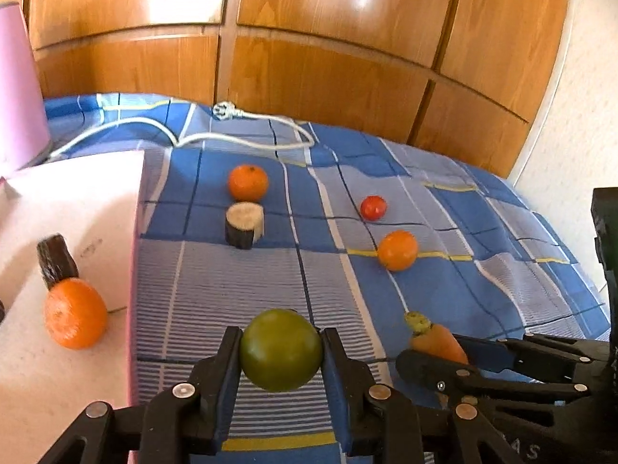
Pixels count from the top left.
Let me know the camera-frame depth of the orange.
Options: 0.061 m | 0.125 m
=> 0.125 m
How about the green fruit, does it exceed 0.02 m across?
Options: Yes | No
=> Yes
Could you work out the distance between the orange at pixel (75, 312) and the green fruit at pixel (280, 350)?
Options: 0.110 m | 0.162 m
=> 0.110 m
